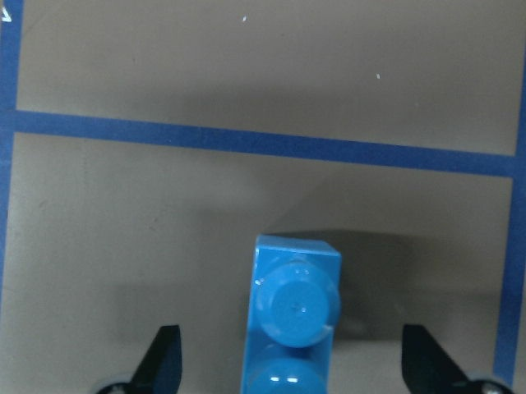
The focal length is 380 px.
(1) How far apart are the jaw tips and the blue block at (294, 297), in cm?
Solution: That's about 6 centimetres.
